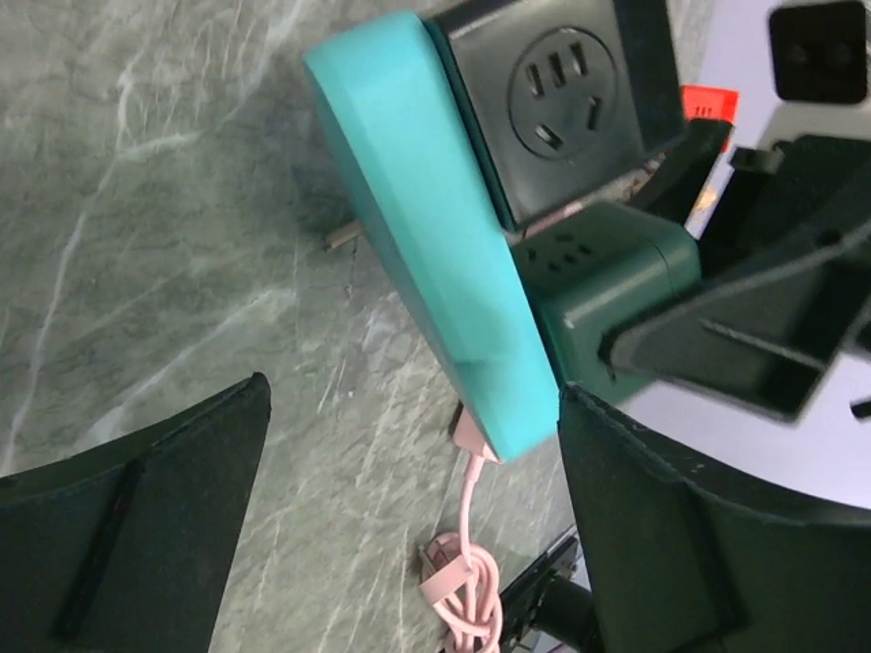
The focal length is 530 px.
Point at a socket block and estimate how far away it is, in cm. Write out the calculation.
Pixel: (613, 261)
Endpoints: (539, 327), (700, 268)
Span in pixels = √((700 - 539)² + (327 - 268)²) = 171 px
Physical span ≈ 5.7 cm
Depth = focal length × physical span / span in pixels = 530 × 5.7 / 171 = 17.7 cm
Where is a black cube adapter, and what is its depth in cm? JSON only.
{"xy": [566, 87], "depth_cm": 13.9}
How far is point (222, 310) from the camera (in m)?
0.212
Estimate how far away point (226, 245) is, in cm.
20.7
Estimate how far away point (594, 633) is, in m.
0.543
